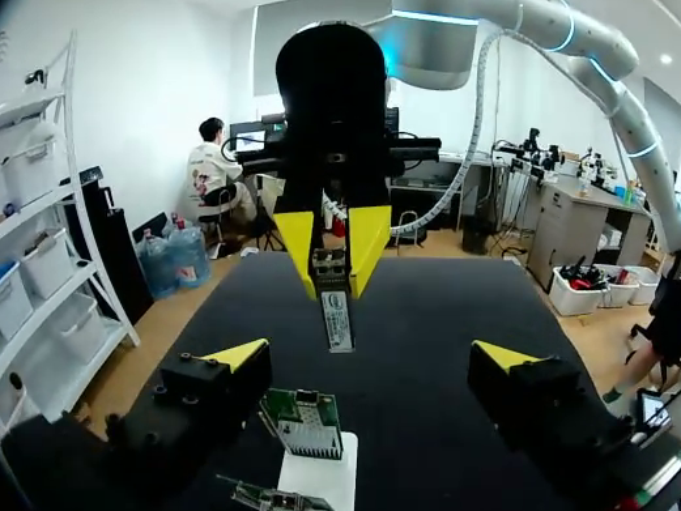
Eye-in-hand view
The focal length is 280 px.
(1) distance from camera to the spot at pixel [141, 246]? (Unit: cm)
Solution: It's about 158 cm away.
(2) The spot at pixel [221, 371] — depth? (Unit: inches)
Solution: The camera is 3 in from the spot at pixel [221, 371].
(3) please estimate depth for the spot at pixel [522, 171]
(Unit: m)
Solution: Around 1.83 m.
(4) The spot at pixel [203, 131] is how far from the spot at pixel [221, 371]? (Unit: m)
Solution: Roughly 2.42 m in a straight line.
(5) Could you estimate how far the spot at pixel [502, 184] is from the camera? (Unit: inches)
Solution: The depth is 90 in.
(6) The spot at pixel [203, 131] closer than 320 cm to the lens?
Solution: Yep.
